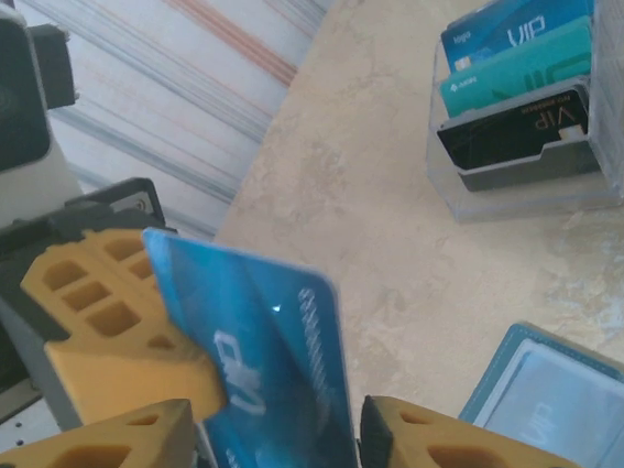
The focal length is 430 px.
required lateral move for the card holder at pixel 560,402	Right
end effector advance needed to reach the card holder at pixel 560,402	3.7 inches
